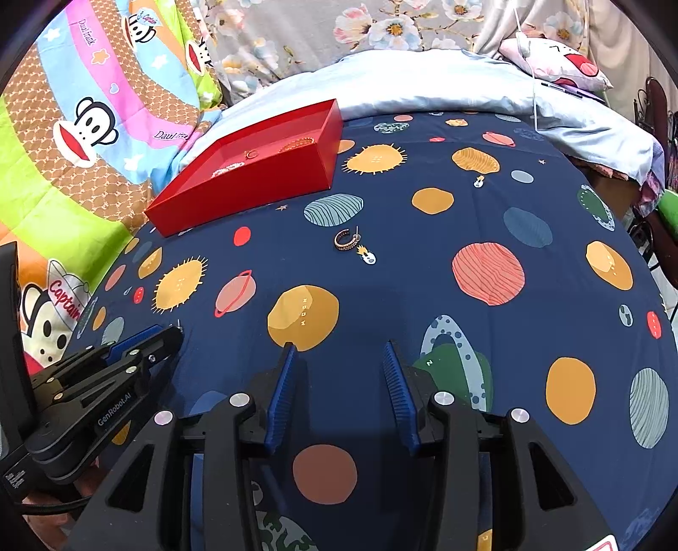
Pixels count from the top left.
Question: camera distance: the small pendant near (479,182) less than the spot at (524,305)? (yes/no)
Answer: no

Question: Which of these two is further from the camera: the spot at (466,305), the spot at (275,248)?
Answer: the spot at (275,248)

Question: Which has the lower depth value, the spot at (233,238) or the spot at (505,226)?
Answer: the spot at (505,226)

Question: From where the camera sits, does the spot at (513,378) lie nearer than the spot at (346,67)? (yes/no)
Answer: yes

Question: Calculate the distance from the spot at (275,248) to the spot at (524,305). No need to be exact.
Answer: ~0.18 meters

